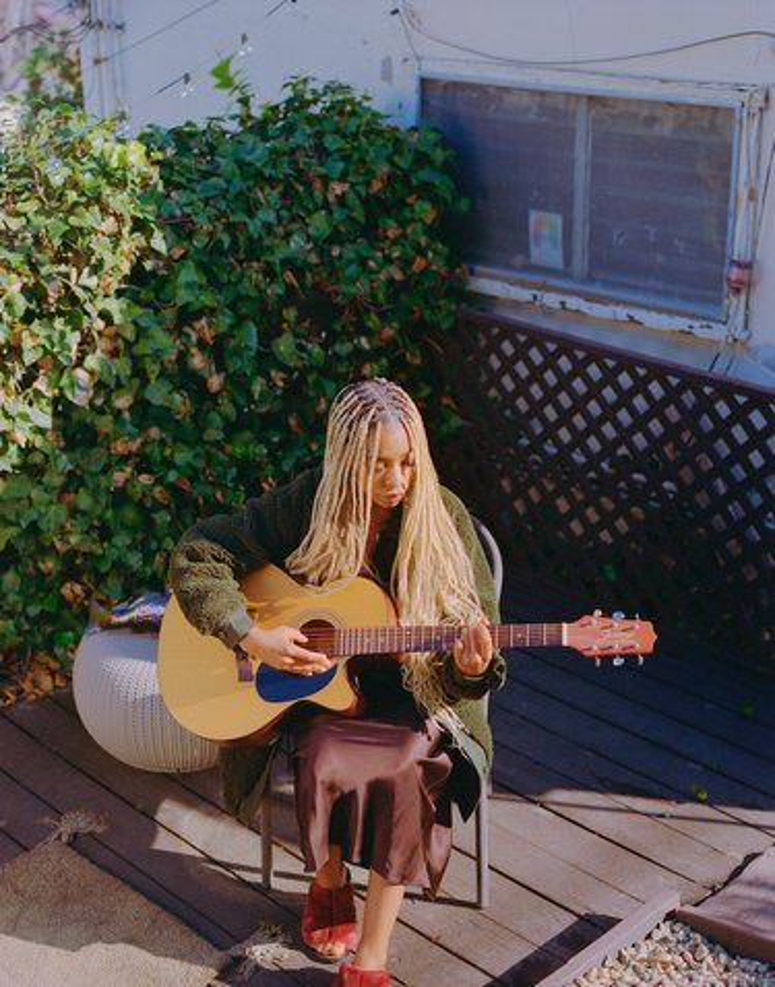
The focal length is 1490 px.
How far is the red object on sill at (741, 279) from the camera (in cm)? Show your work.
Opposite edges: (737, 259), (737, 295)
Real span ≈ 12.9 cm
Apparent span = 295 − 259 = 36 px
Depth = focal length × real span / apparent span = 1490 × 12.9 / 36 = 533.9 cm
